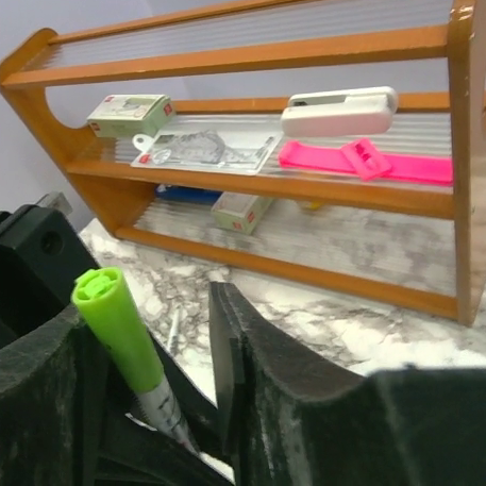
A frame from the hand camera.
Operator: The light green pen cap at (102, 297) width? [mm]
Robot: around 11 mm
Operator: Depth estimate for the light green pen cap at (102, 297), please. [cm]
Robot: around 10.4 cm
